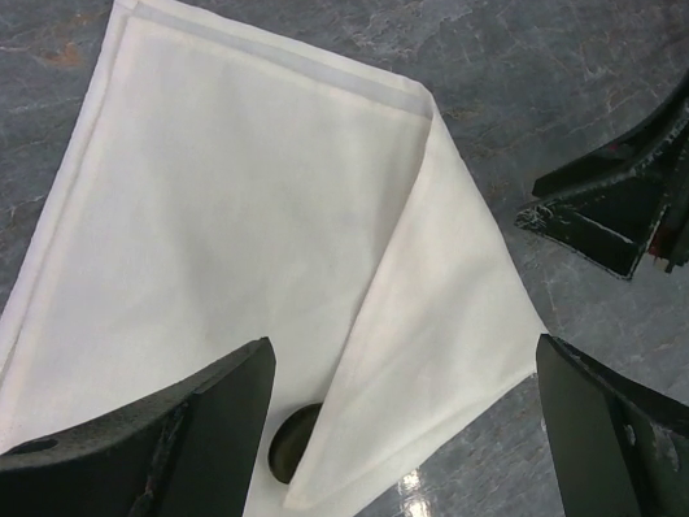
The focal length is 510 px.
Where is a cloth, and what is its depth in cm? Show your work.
Pixel: (256, 183)
Endpoints: (35, 232), (494, 400)
Span in pixels = √((494 - 35)² + (400 - 232)²) = 489 px
Physical span ≈ 29.7 cm
Depth = focal length · physical span / span in pixels = 510 · 29.7 / 489 = 31.0 cm
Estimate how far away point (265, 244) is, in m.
0.31
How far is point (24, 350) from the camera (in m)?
0.26
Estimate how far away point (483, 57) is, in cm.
37.2
